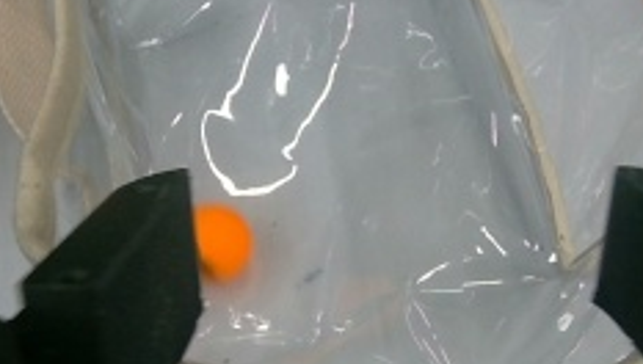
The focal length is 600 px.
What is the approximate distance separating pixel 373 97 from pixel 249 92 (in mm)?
74

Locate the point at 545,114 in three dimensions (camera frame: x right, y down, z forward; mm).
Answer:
(134, -40, 354)

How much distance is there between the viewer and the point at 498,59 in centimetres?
36.9

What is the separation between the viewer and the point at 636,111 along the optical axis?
0.356 meters

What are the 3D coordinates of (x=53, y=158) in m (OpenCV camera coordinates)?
(-0.051, -0.004, 0.118)

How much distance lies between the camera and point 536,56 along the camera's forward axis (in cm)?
36.9

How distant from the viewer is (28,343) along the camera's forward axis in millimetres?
70

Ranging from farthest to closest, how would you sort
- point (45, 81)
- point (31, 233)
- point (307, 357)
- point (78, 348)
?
point (307, 357) > point (45, 81) > point (31, 233) > point (78, 348)

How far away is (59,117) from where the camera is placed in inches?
4.90

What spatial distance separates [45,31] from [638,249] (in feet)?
0.579

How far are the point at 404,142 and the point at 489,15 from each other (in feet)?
0.334

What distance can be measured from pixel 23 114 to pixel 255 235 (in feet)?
0.577

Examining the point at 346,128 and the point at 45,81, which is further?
the point at 346,128

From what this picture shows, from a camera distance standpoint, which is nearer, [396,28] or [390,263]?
[390,263]

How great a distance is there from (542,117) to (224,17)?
0.666ft

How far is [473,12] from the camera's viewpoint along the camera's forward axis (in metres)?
0.382

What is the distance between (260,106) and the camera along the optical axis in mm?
361

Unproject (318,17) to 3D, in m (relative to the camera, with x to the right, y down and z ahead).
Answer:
(-0.001, -0.102, 0.382)

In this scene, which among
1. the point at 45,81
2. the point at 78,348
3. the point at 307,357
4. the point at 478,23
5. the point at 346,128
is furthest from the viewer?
the point at 478,23

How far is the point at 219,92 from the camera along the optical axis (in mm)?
365

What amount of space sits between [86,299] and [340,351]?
0.255 m

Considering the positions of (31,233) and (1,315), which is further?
(1,315)

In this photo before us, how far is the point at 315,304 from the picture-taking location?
0.318 m
